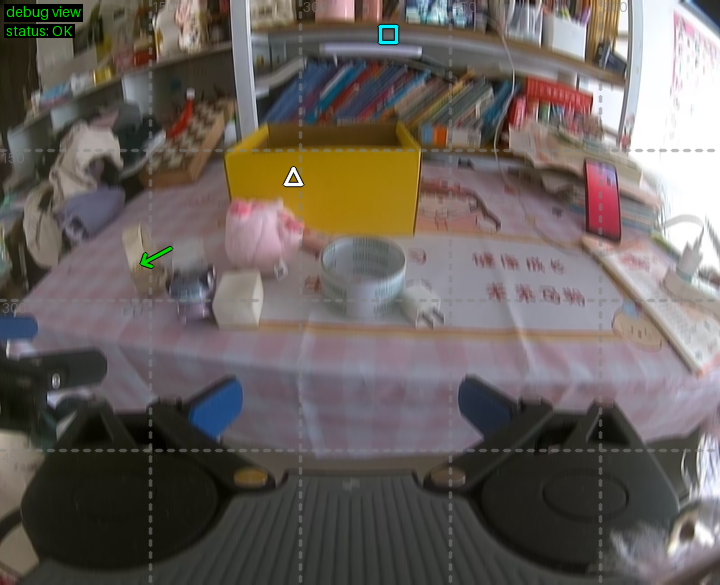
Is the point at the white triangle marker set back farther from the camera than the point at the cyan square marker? no
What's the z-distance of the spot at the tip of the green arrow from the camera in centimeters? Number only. 30.6
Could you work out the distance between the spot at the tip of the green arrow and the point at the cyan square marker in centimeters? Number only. 73.5
